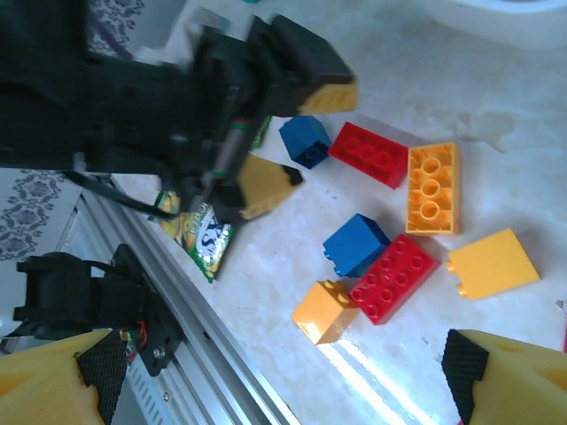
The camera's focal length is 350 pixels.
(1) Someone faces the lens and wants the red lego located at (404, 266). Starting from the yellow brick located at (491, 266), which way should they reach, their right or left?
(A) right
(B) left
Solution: A
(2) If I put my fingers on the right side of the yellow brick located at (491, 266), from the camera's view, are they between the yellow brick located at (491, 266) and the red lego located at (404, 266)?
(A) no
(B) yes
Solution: A
